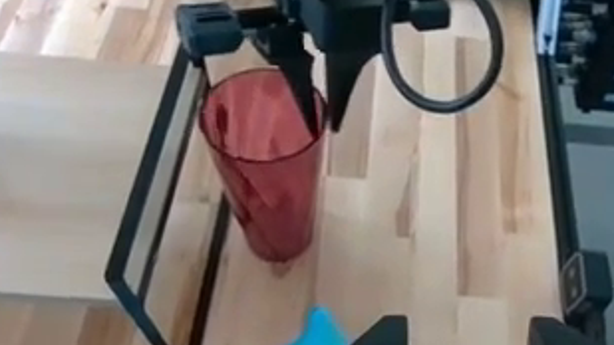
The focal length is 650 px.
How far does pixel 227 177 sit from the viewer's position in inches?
19.10

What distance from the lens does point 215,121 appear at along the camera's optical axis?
1.592 ft

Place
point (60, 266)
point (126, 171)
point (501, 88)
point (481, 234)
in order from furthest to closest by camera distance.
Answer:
point (501, 88)
point (481, 234)
point (126, 171)
point (60, 266)

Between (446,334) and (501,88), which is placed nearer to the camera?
(446,334)

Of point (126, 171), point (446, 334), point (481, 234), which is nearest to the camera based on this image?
point (126, 171)

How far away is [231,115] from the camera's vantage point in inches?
19.44

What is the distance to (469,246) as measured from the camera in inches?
22.75

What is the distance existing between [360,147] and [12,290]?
1.144 ft

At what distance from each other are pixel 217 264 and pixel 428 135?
0.248 m

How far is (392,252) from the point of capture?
57.9 cm

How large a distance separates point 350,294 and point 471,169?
0.185m

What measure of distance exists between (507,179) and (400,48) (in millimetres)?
210

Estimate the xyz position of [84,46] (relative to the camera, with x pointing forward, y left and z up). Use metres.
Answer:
(0.757, 0.233, 0.133)

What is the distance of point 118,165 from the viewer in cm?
46.3

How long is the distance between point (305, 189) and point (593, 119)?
1597 mm

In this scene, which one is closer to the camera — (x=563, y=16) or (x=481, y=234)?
(x=481, y=234)

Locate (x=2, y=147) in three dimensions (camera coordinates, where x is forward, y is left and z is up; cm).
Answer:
(47.7, 20.1, 1.5)

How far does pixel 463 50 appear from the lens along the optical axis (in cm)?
73.8

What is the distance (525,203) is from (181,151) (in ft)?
1.072

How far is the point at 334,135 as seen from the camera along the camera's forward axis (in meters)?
0.666

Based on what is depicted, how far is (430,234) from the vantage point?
1.929 feet

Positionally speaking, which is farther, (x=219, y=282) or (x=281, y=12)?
(x=219, y=282)

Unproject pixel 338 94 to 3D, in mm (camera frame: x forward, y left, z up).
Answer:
(442, -23, 52)
